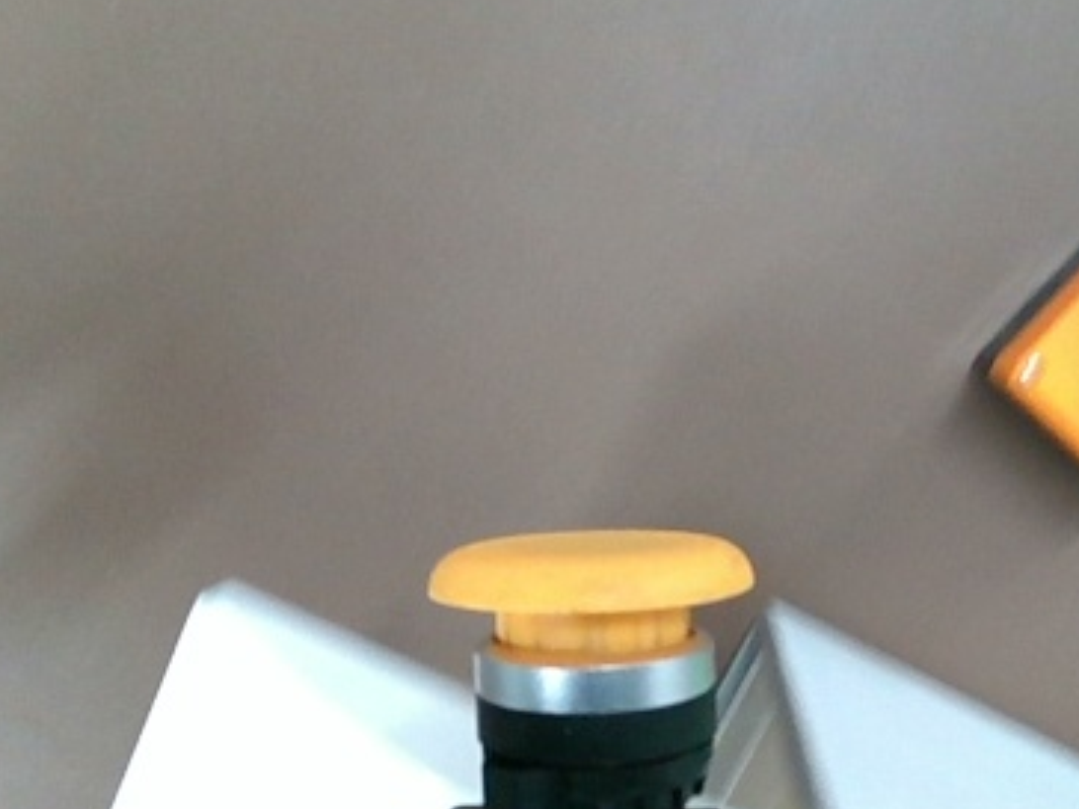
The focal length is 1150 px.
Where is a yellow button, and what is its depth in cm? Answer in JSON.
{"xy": [591, 588], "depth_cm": 13.3}
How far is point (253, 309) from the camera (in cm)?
49.3
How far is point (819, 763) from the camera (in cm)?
32.7
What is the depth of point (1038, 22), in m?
0.461
